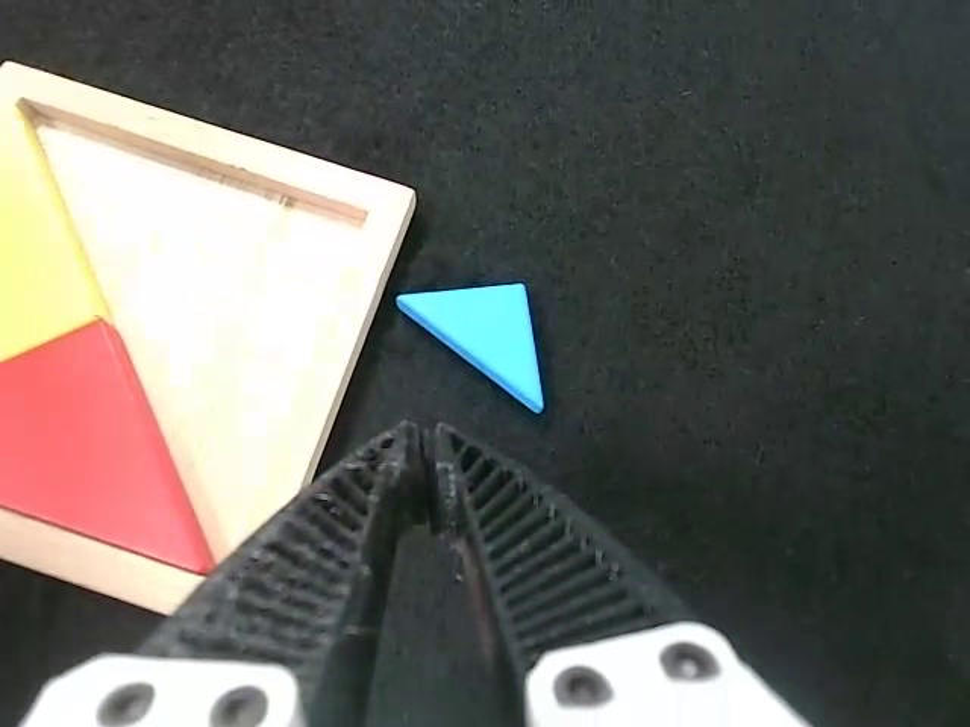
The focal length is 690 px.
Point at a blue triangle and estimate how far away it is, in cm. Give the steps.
Pixel: (482, 338)
Endpoints: (465, 359), (523, 283)
Apparent span = √((523 - 465)² + (359 - 283)²) = 96 px
Physical span ≈ 2.6 cm
Distance from the camera = focal length × physical span / apparent span = 690 × 2.6 / 96 = 18.7 cm
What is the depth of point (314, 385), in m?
0.171
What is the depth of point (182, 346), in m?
0.176
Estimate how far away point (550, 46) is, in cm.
21.3
